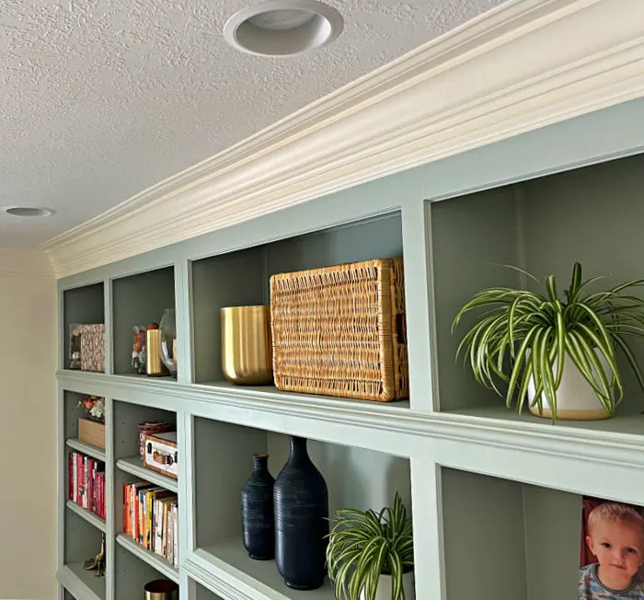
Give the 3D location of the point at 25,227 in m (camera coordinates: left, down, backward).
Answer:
(1.34, -0.33, -2.91)

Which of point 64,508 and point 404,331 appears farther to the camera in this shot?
point 64,508

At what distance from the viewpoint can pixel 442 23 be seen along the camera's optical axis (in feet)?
3.51

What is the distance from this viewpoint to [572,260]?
1406mm

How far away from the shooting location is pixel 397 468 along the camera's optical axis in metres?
1.85

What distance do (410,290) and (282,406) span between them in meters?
0.59

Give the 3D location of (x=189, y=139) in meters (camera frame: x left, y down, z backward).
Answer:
(0.34, -0.42, -1.68)

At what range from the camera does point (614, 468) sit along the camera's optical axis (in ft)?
3.44

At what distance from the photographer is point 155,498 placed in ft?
8.85

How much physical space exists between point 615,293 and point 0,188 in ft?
6.29

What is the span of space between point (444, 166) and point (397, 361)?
47 cm

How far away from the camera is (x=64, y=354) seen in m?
3.67

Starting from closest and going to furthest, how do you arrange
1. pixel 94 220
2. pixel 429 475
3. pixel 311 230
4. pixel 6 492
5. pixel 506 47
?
pixel 506 47
pixel 429 475
pixel 311 230
pixel 94 220
pixel 6 492

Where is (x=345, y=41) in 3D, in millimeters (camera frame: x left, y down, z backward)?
(-41, -455, -1138)

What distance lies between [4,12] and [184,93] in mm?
419

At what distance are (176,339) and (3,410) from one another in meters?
1.71

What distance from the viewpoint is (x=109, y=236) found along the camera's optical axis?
2.86 m

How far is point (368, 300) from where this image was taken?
5.10 feet

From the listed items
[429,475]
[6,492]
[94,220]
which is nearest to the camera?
[429,475]

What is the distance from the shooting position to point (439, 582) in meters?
1.34

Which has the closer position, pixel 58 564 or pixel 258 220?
pixel 258 220

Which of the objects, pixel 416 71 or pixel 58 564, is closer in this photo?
pixel 416 71

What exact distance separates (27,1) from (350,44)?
1.72ft
